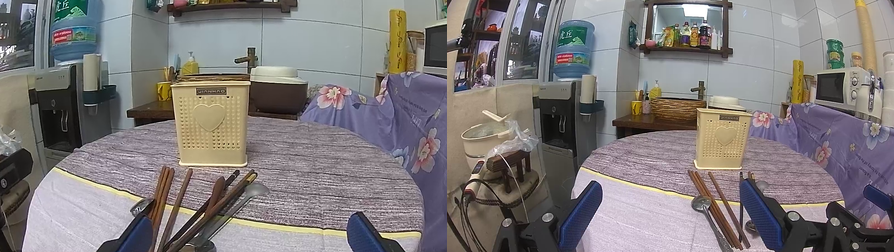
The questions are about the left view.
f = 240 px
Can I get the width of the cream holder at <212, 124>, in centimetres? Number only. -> 13.0
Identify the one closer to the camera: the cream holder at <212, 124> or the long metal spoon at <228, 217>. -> long metal spoon
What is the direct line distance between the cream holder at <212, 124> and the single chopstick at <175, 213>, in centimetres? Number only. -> 18.5
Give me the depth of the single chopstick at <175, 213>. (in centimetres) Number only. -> 29.8
